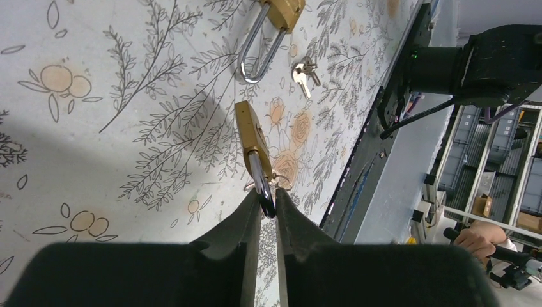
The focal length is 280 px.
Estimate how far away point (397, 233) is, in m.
0.639
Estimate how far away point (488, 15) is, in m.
0.594
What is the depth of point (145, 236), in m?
0.146
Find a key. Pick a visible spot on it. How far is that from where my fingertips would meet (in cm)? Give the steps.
Where the fingertips would meet: at (268, 191), depth ≈ 14.9 cm
Key: at (300, 77), depth ≈ 21.8 cm
Forward = object depth - fingertip depth = 21.8 - 14.9 = 6.9 cm
Right of the fingertips ≈ 2.4 cm
Down from the fingertips ≈ -8.2 cm
Total distance = √(forward² + right² + down²) = √(6.9² + 2.4² + (-8.2)²) = 11.0 cm
